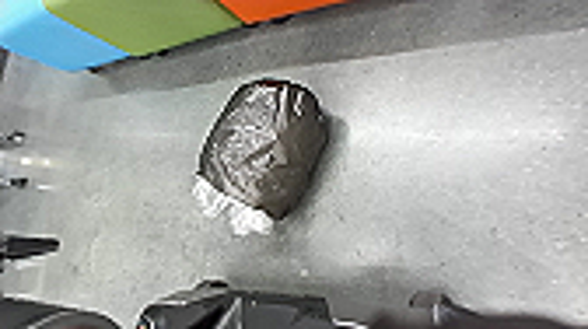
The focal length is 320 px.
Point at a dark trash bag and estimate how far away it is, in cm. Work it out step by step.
Position in the image: (267, 141)
Edges: (239, 197), (296, 84)
Span in pixels = √((296 - 239)² + (197 - 84)²) = 127 px
True span ≈ 29.8 cm
Depth = focal length · true span / span in pixels = 320 · 29.8 / 127 = 75.1 cm
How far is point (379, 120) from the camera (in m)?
0.803
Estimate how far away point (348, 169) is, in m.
0.821
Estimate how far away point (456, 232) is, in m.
0.669
